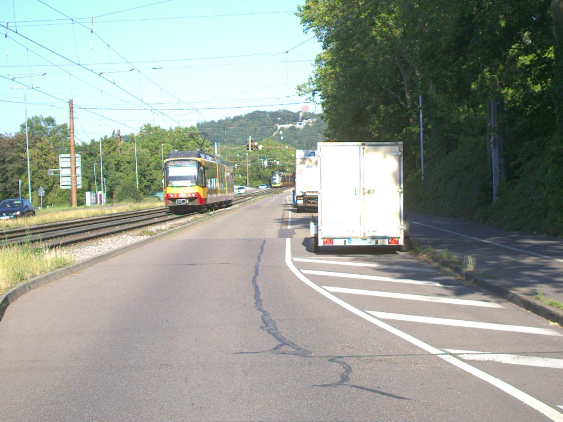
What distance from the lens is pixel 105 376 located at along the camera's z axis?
9.83m

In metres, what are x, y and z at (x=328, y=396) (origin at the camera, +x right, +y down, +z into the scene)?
(0.34, 1.34, 8.79)

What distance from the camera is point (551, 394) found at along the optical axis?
884 centimetres

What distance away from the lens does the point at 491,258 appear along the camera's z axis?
22738 millimetres

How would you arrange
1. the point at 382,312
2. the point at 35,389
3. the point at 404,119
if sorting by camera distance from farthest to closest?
the point at 404,119 → the point at 382,312 → the point at 35,389

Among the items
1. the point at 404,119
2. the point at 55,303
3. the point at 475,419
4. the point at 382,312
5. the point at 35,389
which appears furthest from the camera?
the point at 404,119

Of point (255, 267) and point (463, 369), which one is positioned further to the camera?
point (255, 267)

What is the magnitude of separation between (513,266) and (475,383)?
1136 centimetres

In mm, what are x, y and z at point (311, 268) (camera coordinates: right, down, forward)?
(559, 1073, 22758)

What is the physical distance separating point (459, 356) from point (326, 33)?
67.9 metres

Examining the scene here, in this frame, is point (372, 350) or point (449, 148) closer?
point (372, 350)

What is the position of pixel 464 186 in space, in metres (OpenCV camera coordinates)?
(7.11, -0.93, 46.85)

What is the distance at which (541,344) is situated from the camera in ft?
38.4

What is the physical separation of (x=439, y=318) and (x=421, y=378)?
15.2ft

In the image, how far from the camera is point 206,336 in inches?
495

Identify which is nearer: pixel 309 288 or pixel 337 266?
pixel 309 288

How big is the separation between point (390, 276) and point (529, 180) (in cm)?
1559

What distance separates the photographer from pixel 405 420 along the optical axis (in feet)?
25.9

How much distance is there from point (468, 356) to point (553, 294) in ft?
16.6

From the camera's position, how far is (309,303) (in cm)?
1603

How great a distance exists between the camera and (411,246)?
28542 millimetres

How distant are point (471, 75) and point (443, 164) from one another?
1734 cm

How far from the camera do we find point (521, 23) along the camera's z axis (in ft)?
114
